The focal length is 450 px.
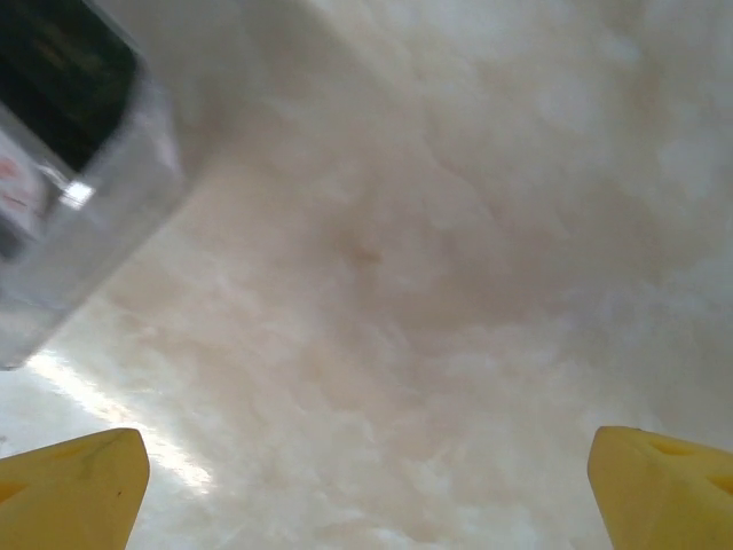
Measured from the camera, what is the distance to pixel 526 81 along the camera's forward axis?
6.88 inches

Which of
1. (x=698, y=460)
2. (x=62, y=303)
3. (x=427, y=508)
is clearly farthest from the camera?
(x=427, y=508)

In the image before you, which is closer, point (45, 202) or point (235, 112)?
point (45, 202)

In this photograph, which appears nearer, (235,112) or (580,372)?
(235,112)

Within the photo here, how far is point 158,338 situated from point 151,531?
0.08m

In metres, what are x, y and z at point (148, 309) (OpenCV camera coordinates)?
(-0.082, 0.011, 0.169)

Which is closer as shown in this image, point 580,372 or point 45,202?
point 45,202

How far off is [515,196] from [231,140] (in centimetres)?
11.1

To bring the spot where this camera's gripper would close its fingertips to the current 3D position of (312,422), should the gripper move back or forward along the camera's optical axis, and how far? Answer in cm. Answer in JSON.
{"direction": "forward", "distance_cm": 8.5}

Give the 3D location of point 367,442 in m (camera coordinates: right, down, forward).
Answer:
(0.000, 0.066, 0.182)

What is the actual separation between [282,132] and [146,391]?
11.1cm

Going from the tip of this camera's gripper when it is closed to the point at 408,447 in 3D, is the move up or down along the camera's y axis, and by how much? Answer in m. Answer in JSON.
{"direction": "down", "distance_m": 0.033}

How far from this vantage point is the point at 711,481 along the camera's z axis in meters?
0.07

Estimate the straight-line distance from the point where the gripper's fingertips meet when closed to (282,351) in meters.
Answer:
0.09

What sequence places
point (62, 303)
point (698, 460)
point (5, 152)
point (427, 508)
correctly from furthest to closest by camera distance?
1. point (427, 508)
2. point (62, 303)
3. point (5, 152)
4. point (698, 460)

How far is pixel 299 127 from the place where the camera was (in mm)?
168

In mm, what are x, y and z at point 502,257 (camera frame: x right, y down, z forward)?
(54, -9, 180)

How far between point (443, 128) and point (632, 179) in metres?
0.08

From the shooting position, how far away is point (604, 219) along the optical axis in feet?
0.60

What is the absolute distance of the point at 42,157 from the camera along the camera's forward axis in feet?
0.37

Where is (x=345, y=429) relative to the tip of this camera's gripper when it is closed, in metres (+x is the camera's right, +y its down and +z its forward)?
(-0.009, 0.024, 0.087)

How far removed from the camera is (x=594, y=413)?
18.9 cm

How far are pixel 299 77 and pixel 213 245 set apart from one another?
70mm

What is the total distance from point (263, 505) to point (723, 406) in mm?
201

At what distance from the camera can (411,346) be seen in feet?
0.59

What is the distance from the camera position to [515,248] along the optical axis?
0.591 ft

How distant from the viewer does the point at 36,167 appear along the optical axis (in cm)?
11.2
